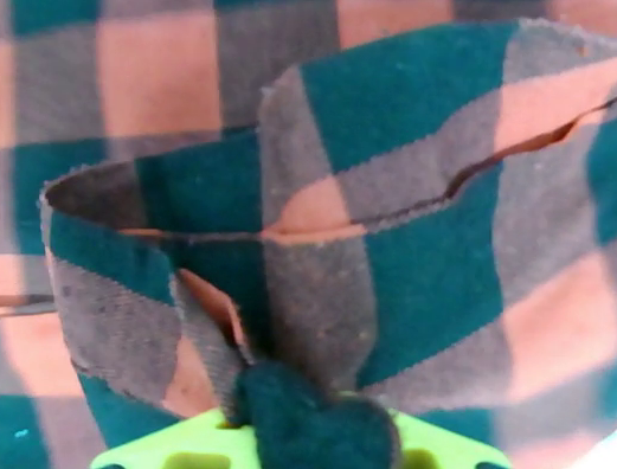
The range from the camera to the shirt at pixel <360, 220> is 161 millimetres.
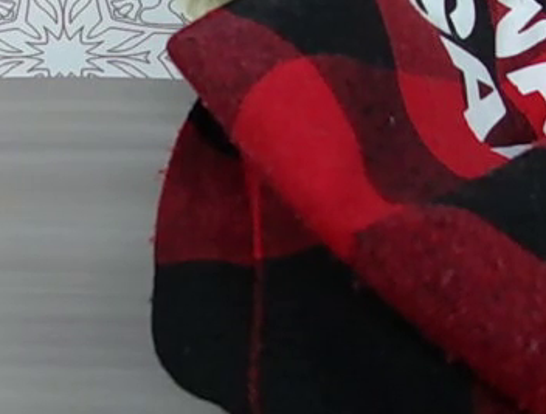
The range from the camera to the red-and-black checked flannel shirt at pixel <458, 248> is 97 millimetres.
